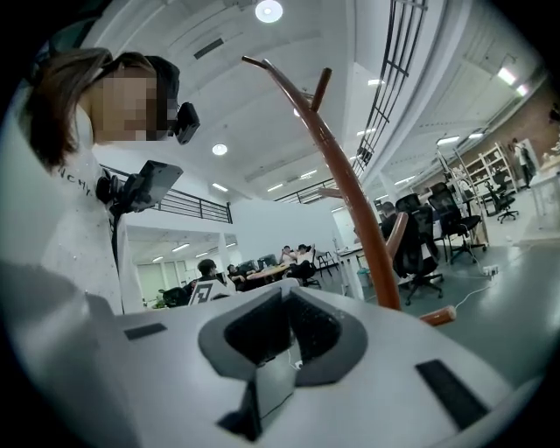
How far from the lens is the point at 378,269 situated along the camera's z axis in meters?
0.16

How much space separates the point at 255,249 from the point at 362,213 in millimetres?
4961

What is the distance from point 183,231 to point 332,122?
23.565 feet

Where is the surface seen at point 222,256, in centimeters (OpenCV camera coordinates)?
(-216.0, 122.0, 442.1)

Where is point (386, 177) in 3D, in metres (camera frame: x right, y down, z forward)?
(3.252, -1.439, 3.415)

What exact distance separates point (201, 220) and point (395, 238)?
5034mm

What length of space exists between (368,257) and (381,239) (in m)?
0.03

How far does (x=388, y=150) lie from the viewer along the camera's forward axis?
2.75m

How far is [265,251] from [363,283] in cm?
339.4

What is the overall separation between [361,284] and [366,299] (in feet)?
1.55

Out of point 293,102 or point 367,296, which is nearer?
point 293,102

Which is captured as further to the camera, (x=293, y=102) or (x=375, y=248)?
(x=293, y=102)

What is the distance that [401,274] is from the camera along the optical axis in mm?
1424

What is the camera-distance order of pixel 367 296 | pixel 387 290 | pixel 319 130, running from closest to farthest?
pixel 387 290
pixel 319 130
pixel 367 296

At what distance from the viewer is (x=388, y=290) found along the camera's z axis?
0.481 ft

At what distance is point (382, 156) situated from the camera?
3.09 metres

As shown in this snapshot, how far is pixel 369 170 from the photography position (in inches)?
161.55

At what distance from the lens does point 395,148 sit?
2.40 meters

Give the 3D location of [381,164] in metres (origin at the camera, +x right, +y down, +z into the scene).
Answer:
(3.038, -1.807, 3.302)

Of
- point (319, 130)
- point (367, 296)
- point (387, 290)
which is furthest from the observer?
point (367, 296)

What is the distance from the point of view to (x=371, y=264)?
0.554 feet

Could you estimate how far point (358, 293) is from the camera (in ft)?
6.36
